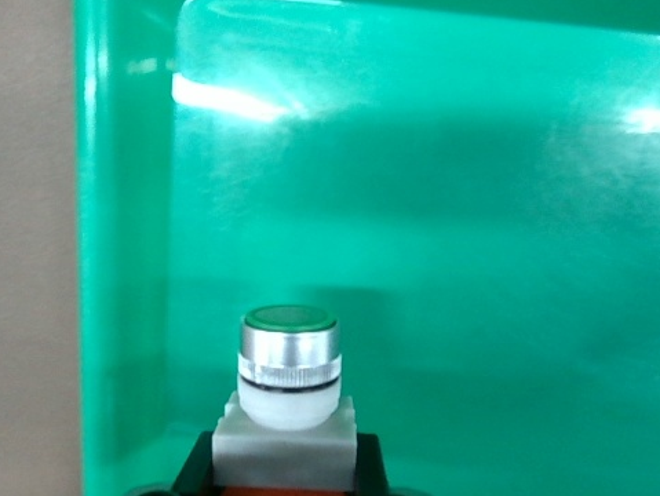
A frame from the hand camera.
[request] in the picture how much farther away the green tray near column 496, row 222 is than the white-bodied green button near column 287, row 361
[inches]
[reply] Subtracting the depth of the white-bodied green button near column 287, row 361 from that of the green tray near column 496, row 222 gives 1.8 inches.
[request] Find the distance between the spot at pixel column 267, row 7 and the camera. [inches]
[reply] The spot at pixel column 267, row 7 is at a depth of 6.6 inches.
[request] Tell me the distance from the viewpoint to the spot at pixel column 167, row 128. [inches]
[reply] Measured from the camera, the spot at pixel column 167, row 128 is 6.8 inches away.
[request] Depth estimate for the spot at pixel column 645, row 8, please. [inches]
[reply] The camera is separated from the spot at pixel column 645, row 8 by 6.0 inches.
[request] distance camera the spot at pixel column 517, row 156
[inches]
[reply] In this image, the depth of the spot at pixel column 517, row 156 is roughly 6.7 inches.
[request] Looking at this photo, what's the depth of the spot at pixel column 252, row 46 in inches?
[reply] The estimated depth of the spot at pixel column 252, row 46 from the camera is 6.7 inches.
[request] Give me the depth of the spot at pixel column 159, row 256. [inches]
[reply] The spot at pixel column 159, row 256 is at a depth of 7.1 inches.
